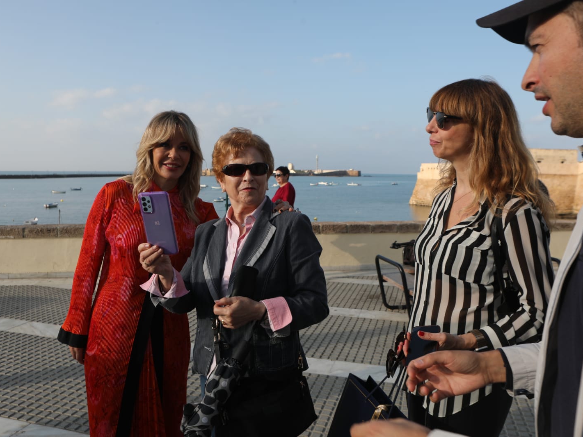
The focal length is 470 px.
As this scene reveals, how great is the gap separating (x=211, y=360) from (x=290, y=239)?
665 mm

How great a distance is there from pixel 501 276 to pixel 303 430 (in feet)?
3.60

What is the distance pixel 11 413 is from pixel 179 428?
201 centimetres

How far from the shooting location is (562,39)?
3.18 feet

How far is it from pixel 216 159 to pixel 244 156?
7.5 inches

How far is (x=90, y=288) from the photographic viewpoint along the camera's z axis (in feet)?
8.96

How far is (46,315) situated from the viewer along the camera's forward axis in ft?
21.8

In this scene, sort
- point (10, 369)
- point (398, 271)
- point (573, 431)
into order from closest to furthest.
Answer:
point (573, 431) → point (10, 369) → point (398, 271)

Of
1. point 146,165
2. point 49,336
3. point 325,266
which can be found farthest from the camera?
point 325,266

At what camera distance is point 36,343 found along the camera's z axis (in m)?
5.52

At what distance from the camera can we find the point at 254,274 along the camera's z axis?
2069mm

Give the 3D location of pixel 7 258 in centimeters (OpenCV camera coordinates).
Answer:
(-533, 74, 898)

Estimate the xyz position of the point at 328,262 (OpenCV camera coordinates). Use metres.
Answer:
(0.79, 0.92, 9.87)

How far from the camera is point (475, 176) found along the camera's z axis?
6.79 ft

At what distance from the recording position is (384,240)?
988cm

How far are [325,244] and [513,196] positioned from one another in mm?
7931

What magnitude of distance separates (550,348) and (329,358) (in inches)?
164

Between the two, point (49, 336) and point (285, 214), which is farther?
point (49, 336)

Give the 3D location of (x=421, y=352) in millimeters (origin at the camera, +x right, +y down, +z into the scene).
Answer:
(438, 453, 1579)

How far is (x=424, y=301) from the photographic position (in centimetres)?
210

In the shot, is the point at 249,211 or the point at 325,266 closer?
the point at 249,211

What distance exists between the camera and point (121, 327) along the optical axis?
2602 mm

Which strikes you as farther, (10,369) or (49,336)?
(49,336)
